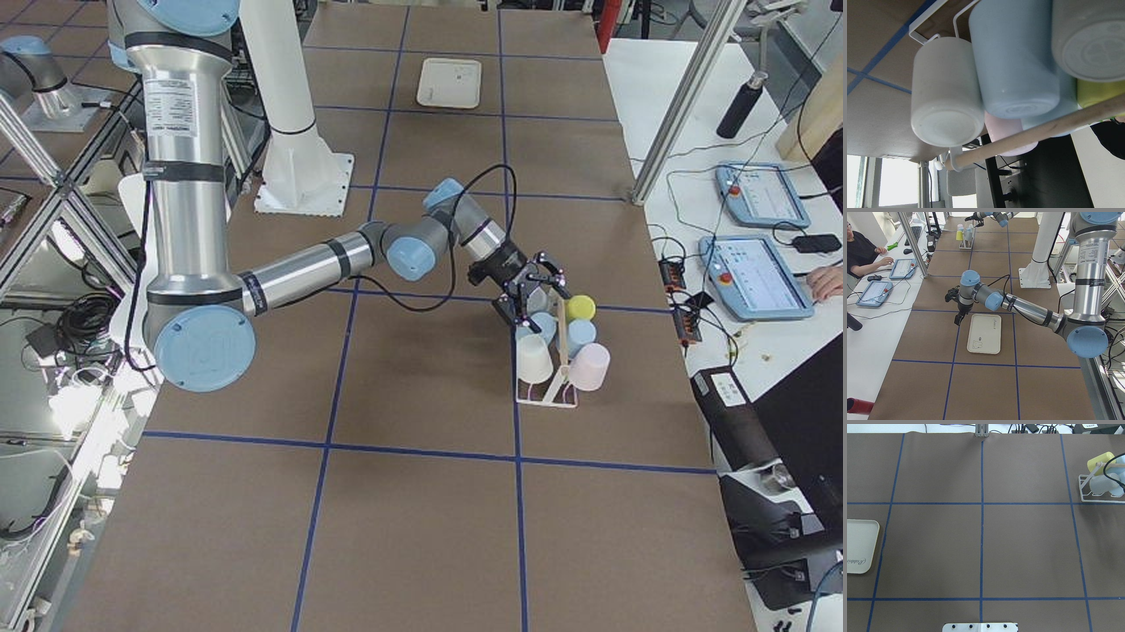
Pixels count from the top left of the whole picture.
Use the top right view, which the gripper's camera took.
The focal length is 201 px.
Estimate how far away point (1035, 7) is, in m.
0.137
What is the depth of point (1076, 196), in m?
0.516
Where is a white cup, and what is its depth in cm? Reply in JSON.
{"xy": [947, 100], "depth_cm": 14.1}
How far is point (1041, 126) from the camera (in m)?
0.171
